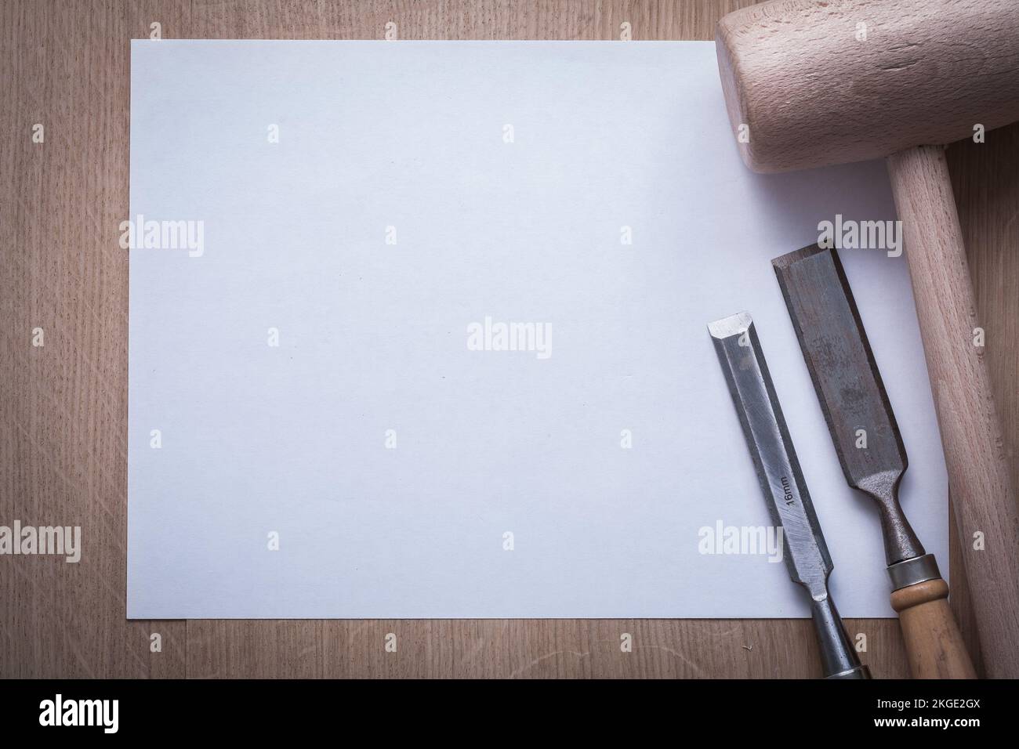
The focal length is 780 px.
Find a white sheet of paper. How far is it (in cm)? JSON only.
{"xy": [397, 358], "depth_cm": 29.2}
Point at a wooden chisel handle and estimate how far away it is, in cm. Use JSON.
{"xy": [931, 632], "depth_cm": 26.4}
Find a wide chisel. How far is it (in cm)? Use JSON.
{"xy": [869, 453], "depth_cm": 27.9}
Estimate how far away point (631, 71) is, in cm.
28.9
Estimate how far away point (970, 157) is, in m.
0.288
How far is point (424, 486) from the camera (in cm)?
29.1
